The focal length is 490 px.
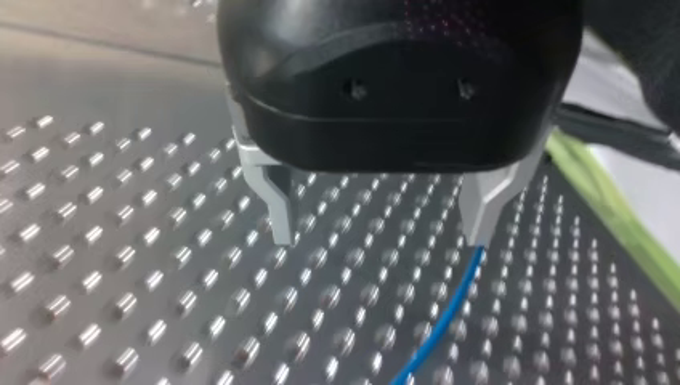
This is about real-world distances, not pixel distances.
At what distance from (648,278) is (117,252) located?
32.0cm

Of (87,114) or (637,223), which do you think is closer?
(87,114)

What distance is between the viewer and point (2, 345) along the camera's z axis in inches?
5.57

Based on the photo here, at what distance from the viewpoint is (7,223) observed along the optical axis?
0.168 meters

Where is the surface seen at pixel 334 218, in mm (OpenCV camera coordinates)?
(-5, 5, 237)

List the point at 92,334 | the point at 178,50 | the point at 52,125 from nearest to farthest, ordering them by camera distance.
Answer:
the point at 92,334 → the point at 52,125 → the point at 178,50

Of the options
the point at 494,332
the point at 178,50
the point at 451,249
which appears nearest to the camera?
the point at 494,332

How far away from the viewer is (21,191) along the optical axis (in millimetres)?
179

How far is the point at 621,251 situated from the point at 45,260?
335mm

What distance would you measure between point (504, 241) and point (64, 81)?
0.243 m

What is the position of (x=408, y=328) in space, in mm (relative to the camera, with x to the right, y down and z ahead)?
(27, 51, 209)

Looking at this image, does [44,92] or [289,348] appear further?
[44,92]

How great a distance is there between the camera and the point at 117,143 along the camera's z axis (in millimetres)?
215

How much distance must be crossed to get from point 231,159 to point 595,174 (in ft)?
1.000

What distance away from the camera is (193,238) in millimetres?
196

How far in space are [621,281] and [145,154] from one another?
0.286 m

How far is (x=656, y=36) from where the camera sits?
73.9 centimetres

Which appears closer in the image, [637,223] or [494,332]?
[494,332]

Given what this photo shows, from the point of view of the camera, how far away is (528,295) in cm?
25.8

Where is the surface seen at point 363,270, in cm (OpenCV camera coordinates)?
(0.8, 2.9, 22.2)

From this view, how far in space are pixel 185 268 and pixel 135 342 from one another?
0.112 ft

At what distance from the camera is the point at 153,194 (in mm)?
203

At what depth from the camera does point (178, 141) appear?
0.758 feet
